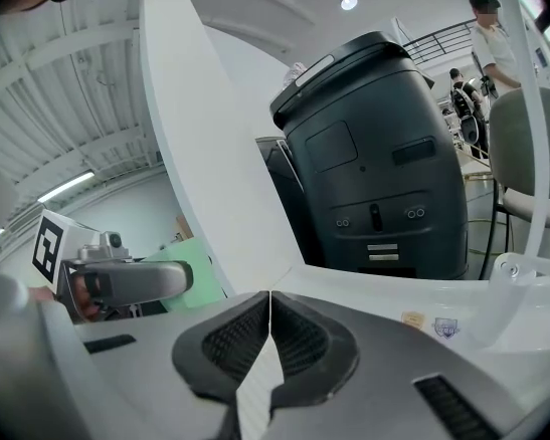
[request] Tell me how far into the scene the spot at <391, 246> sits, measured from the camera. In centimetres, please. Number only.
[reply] 41.0
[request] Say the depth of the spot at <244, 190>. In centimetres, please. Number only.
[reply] 37.8
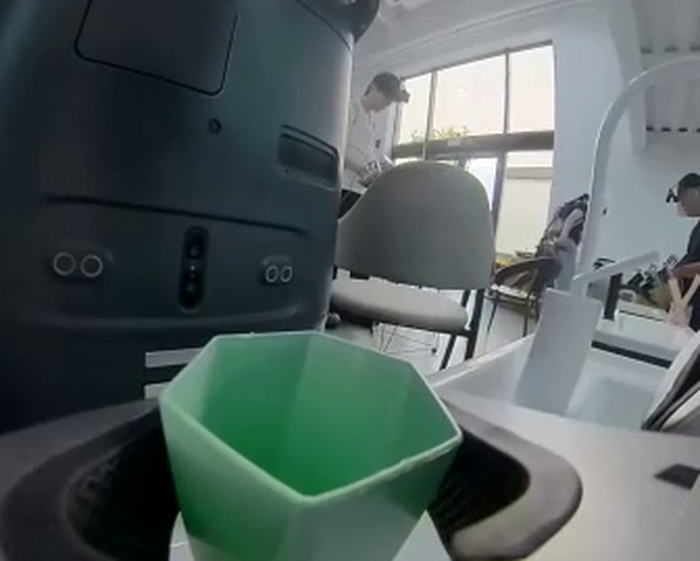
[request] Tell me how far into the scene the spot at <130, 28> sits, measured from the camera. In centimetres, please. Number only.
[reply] 19.4
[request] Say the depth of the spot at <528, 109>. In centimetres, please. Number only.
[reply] 449.9
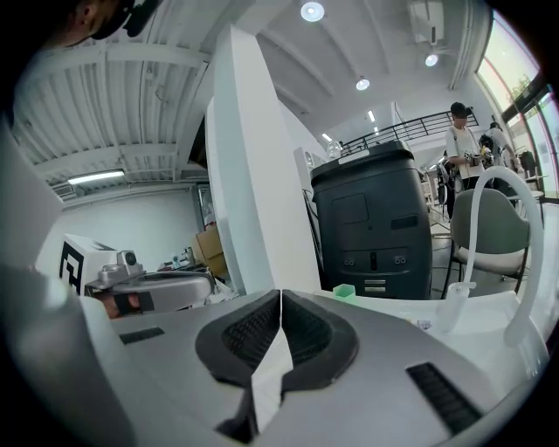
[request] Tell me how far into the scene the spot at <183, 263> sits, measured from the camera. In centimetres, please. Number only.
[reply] 129.2
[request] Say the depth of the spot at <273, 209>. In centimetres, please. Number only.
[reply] 39.0
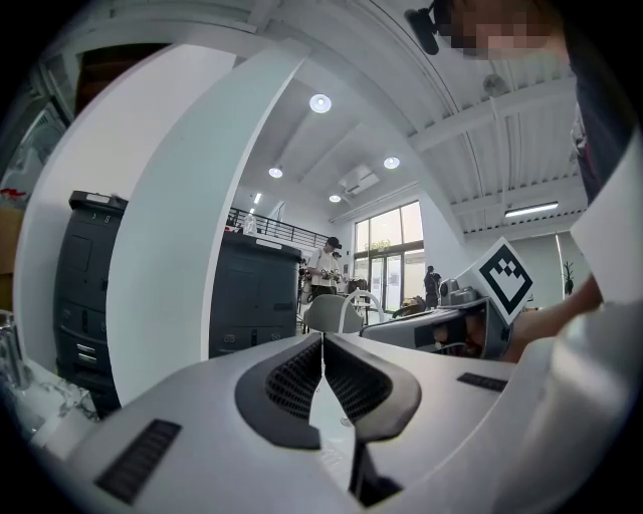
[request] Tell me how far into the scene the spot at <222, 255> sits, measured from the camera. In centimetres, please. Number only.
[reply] 60.6
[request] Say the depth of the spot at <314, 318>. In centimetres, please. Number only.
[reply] 104.2
